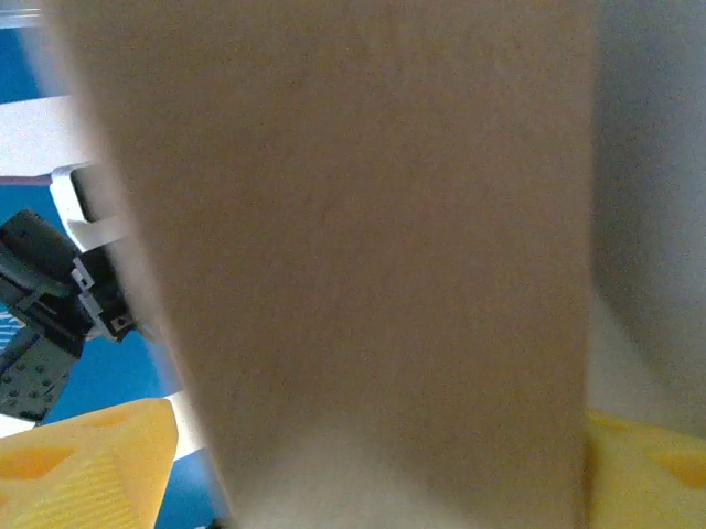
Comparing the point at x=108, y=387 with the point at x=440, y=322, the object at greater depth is the point at x=108, y=387.
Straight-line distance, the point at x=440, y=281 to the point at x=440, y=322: 7 millimetres.
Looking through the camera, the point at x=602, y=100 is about 74 millimetres away.
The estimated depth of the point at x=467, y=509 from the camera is 79 millimetres.
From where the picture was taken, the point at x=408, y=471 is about 75 millimetres away.
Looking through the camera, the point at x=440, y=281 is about 64 millimetres away.
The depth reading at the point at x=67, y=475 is 61 millimetres.
